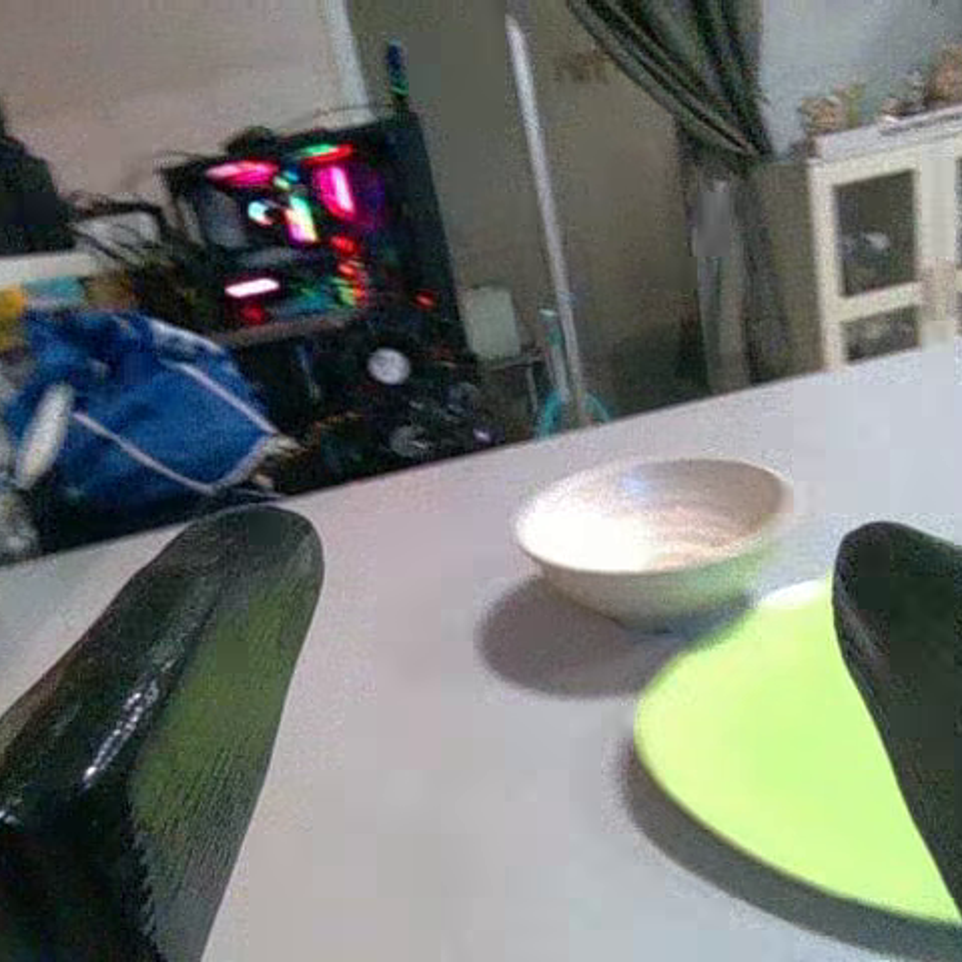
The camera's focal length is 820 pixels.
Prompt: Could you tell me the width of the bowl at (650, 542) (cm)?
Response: 13.2 cm

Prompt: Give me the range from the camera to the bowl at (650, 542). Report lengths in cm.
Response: 49.7 cm

